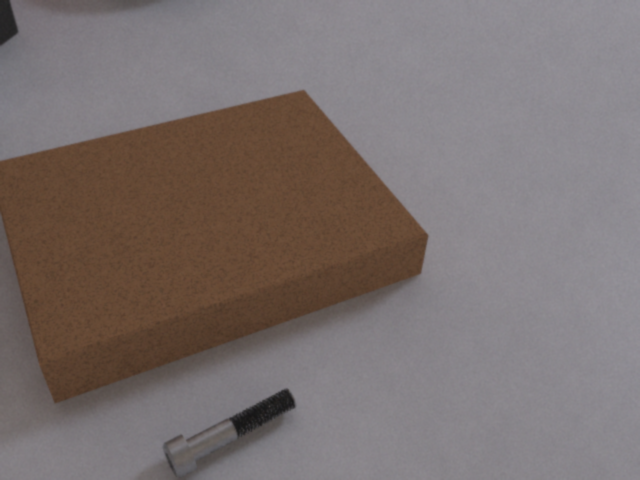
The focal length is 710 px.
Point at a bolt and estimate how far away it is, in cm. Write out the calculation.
Pixel: (224, 432)
Endpoints: (168, 461), (294, 398)
Size in the image = sqrt((294 - 168)^2 + (461 - 398)^2) = 141 px
Physical size: about 4.7 cm
Depth = focal length * physical size / size in the image = 710 * 4.7 / 141 = 23.7 cm
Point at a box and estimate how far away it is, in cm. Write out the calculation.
Pixel: (195, 236)
Endpoints: (19, 285), (365, 163)
Size in the image = sqrt((365 - 19)^2 + (285 - 163)^2) = 367 px
Physical size: about 15.1 cm
Depth = focal length * physical size / size in the image = 710 * 15.1 / 367 = 29.2 cm
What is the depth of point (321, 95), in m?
0.400
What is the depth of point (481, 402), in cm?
25.7
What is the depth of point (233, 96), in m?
0.396
